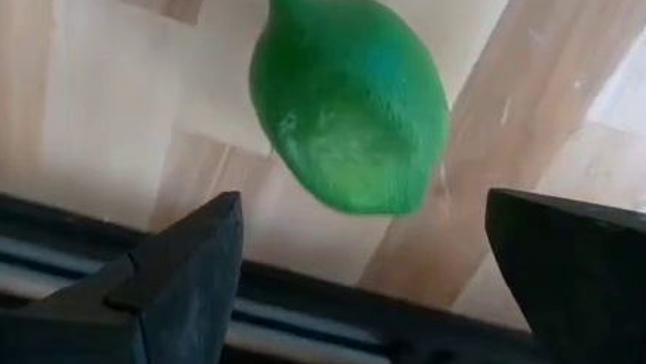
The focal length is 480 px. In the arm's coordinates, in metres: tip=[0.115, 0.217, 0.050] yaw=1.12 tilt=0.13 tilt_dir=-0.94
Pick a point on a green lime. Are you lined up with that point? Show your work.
Green lime: pixel (349, 125)
Where the gripper would land: (368, 176)
Error right in the image ~ -0.005 m
Error up in the image ~ 0.014 m
Image right, in the arm's axes = (cos(yaw), sin(yaw)) = (cos(1.12), sin(1.12)) = (0.436, 0.900)
Image up, in the arm's axes = (-sin(yaw), cos(yaw)) = (-0.900, 0.436)
Move = error right * image right + error up * image up = -0.005 * (0.436, 0.900) + 0.014 * (-0.900, 0.436) = (-0.015, 0.002) m
Target = tip + move = (0.115, 0.217) + (-0.015, 0.002) = (0.100, 0.219) m
Length of the move = sqrt((-0.015)**2 + 0.002**2) = 0.015 m
Lined up (within 0.02 m)? 0.015 < 0.02, so yes
